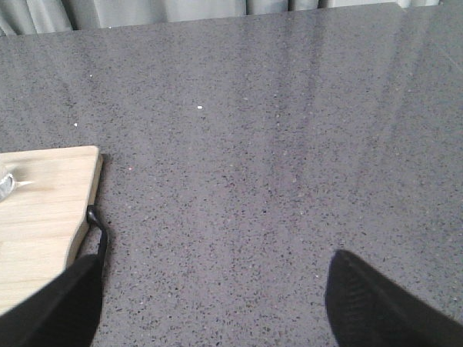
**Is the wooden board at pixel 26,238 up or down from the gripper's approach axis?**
down

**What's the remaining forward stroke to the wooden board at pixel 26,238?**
0.197m

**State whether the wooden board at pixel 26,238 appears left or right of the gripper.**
left

